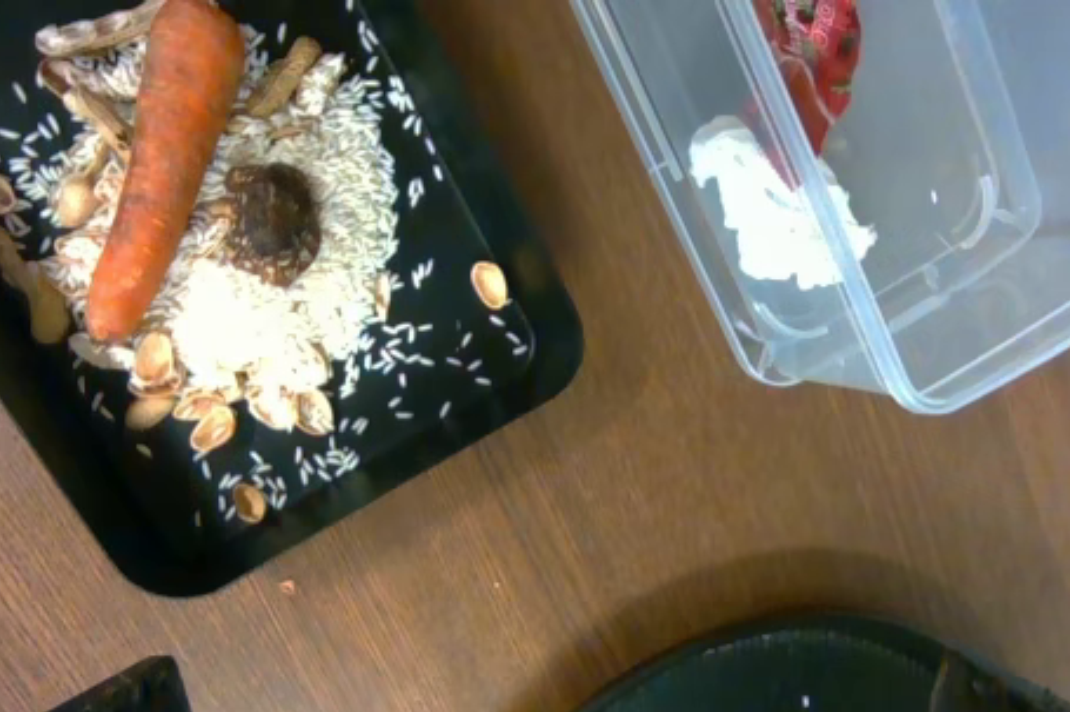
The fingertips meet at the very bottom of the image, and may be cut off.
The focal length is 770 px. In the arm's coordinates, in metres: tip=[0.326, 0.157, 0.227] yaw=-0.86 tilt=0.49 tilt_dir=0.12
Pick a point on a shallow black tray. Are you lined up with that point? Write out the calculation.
Shallow black tray: pixel (144, 496)
Spot straight below the gripper: (409, 478)
Error right in the picture ≈ -0.099 m
Error up in the picture ≈ -0.007 m
Picture right, in the arm's axes = (cos(yaw), sin(yaw)) = (cos(-0.86), sin(-0.86)) = (0.652, -0.758)
Picture up, in the arm's axes = (-sin(yaw), cos(yaw)) = (0.758, 0.652)
Move = error right · picture right + error up · picture up = -0.099 · (0.652, -0.758) + (-0.007) · (0.758, 0.652) = (-0.070, 0.070) m
New position = tip + move = (0.326, 0.157) + (-0.070, 0.070) = (0.256, 0.227) m
Distance to move = √((-0.070)² + 0.070²) = 0.099 m
Lined up (within 0.02 m)? 0.099 ≥ 0.02, so no
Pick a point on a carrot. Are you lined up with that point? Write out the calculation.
Carrot: pixel (196, 50)
Spot straight below the gripper: (409, 478)
Error right in the picture ≈ -0.073 m
Error up in the picture ≈ 0.151 m
Picture right, in the arm's axes = (cos(yaw), sin(yaw)) = (cos(-0.86), sin(-0.86)) = (0.652, -0.758)
Picture up, in the arm's axes = (-sin(yaw), cos(yaw)) = (0.758, 0.652)
Move = error right · picture right + error up · picture up = -0.073 · (0.652, -0.758) + 0.151 · (0.758, 0.652) = (0.067, 0.154) m
New position = tip + move = (0.326, 0.157) + (0.067, 0.154) = (0.393, 0.311) m
Distance to move = √(0.067² + 0.154²) = 0.168 m
Lined up (within 0.02 m)? 0.168 ≥ 0.02, so no
